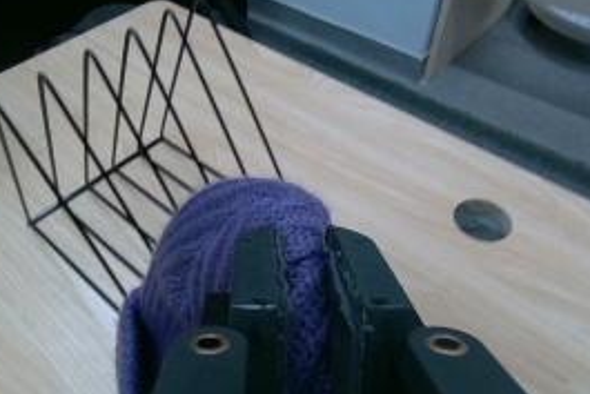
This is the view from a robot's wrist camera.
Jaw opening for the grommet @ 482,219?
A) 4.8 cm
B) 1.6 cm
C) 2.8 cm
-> A
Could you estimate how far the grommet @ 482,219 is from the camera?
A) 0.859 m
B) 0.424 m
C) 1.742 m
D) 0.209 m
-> B
